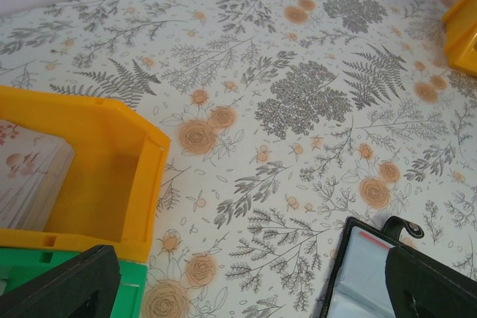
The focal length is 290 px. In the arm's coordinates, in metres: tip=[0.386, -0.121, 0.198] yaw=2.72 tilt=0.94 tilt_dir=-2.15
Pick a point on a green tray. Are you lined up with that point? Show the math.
Green tray: pixel (15, 264)
Where the gripper would land if it went straight down: (210, 291)
Offset right in the image ≈ -0.126 m
Offset up in the image ≈ 0.010 m
Image right, in the arm's axes = (cos(yaw), sin(yaw)) = (cos(2.72), sin(2.72)) = (-0.912, 0.409)
Image up, in the arm's axes = (-sin(yaw), cos(yaw)) = (-0.409, -0.912)
Move = offset right * image right + offset up * image up = -0.126 * (-0.912, 0.409) + 0.010 * (-0.409, -0.912) = (0.111, -0.061) m
Goal = tip + move = (0.386, -0.121) + (0.111, -0.061) = (0.497, -0.182) m
Length of the move = sqrt(0.111^2 + (-0.061)^2) = 0.127 m
Lined up (within 0.02 m)? 0.127 >= 0.02, so no
